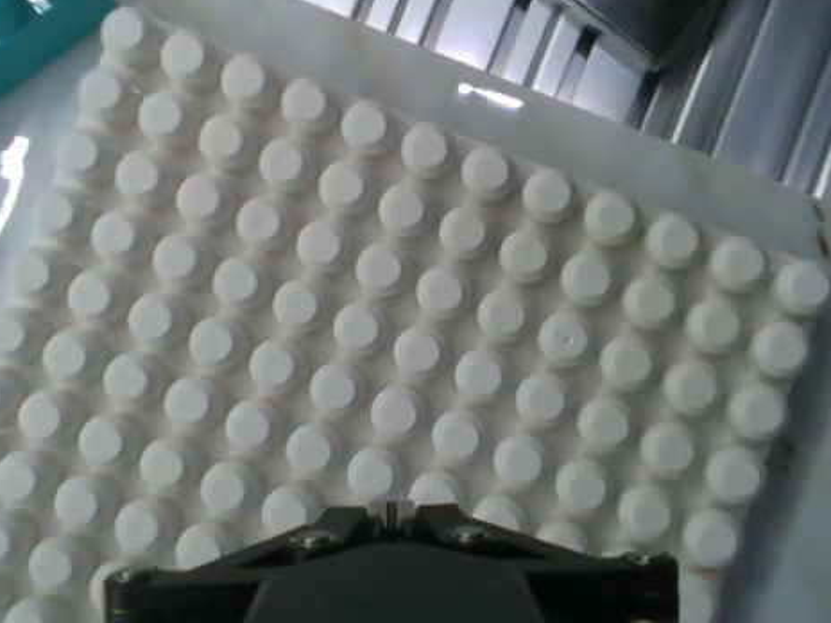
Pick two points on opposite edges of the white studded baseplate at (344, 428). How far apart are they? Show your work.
Actual size ≈ 36.9 cm
Opposite edges: (6, 302), (721, 569)
Apparent size = √((721 - 6)² + (569 - 302)²) = 763 px
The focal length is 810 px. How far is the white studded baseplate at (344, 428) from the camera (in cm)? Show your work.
Distance from the camera = focal length × actual size / apparent size = 810 × 36.9 / 763 = 39.2 cm
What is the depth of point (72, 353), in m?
0.39
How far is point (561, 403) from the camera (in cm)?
38.6
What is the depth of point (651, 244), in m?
0.39
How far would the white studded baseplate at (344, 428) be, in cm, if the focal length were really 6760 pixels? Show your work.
Distance from the camera = focal length × actual size / apparent size = 6760 × 36.9 / 763 = 326.9 cm
